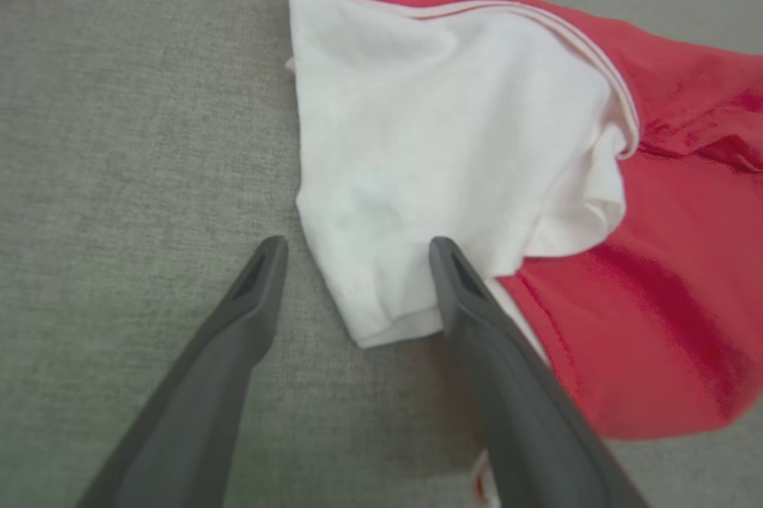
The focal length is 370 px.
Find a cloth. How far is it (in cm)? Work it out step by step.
Position in the image: (467, 114)
Endpoints: (301, 154), (637, 138)
Span in the image = √((637 - 301)² + (154 - 138)²) = 336 px
Real span ≈ 11.7 cm
Depth = focal length × real span / span in the image = 370 × 11.7 / 336 = 12.9 cm
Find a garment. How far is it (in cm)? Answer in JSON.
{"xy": [705, 307], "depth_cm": 10.5}
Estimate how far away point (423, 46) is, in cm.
12.8
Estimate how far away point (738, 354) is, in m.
0.10
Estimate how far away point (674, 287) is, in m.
0.11
